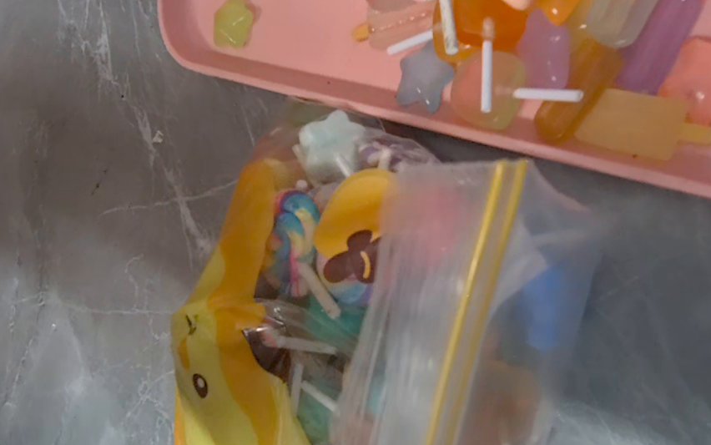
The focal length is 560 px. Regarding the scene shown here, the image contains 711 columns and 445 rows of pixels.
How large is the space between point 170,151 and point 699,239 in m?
0.223

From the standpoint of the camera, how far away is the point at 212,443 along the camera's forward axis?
0.183 metres

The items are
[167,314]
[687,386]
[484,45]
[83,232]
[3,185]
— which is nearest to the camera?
[687,386]

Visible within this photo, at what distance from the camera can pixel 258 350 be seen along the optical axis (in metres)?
0.176

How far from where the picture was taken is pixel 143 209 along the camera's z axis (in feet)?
0.932

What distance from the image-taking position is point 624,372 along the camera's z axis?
0.147m

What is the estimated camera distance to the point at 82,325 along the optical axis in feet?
1.016

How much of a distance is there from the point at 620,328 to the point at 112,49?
276 mm

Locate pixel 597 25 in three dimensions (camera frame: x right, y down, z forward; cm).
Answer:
(6.5, -4.9, 14.5)

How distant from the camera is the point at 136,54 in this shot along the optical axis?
0.963ft

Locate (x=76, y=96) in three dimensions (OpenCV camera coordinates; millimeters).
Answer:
(-150, -63, 326)

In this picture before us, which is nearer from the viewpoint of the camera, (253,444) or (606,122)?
(606,122)

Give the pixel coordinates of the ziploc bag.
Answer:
[459, 313]

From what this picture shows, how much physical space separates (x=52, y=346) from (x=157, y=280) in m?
0.099

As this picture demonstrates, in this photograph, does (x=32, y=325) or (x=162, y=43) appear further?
(x=32, y=325)

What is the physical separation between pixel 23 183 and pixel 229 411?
24.8 centimetres

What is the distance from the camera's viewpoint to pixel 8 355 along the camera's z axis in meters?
0.356

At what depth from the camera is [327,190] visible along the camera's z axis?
170mm
